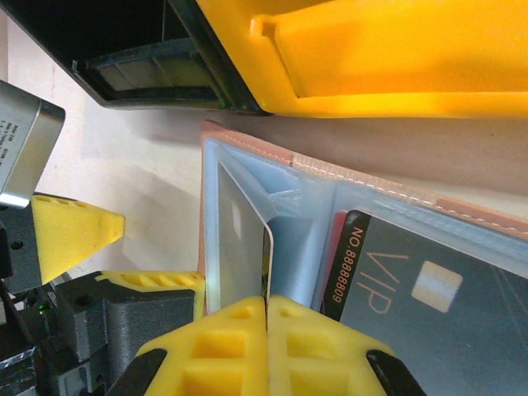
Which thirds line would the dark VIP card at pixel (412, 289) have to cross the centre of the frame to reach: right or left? left
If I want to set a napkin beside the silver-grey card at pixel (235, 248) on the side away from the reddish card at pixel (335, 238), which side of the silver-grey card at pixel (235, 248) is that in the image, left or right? left
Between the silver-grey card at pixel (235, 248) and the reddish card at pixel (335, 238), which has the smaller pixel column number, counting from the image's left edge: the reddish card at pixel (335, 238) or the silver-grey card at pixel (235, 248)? the silver-grey card
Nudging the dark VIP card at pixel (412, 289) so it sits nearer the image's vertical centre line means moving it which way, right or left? left
